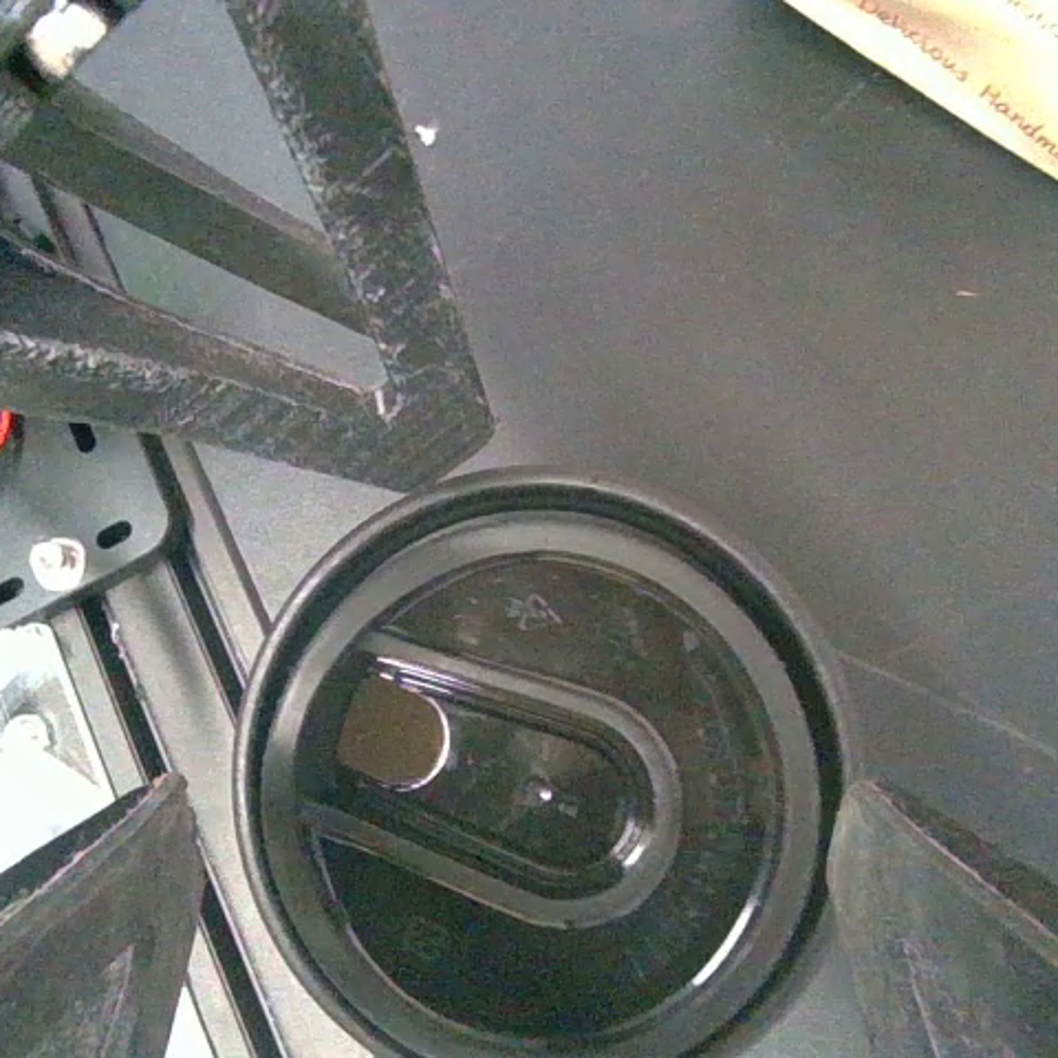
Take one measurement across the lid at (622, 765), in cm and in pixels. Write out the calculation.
Actual size: about 8.0 cm
Endpoints: (239, 761), (836, 768)
Size in the image = sqrt((836 - 239)^2 + (768 - 761)^2) = 597 px
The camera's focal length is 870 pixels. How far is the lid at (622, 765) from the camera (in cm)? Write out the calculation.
Depth = focal length * actual size / size in the image = 870 * 8.0 / 597 = 11.7 cm
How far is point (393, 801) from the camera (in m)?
0.114
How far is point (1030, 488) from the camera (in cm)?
23.6
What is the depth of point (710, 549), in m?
0.121
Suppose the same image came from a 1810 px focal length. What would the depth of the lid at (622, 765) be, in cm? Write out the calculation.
Depth = focal length * actual size / size in the image = 1810 * 8.0 / 597 = 24.3 cm
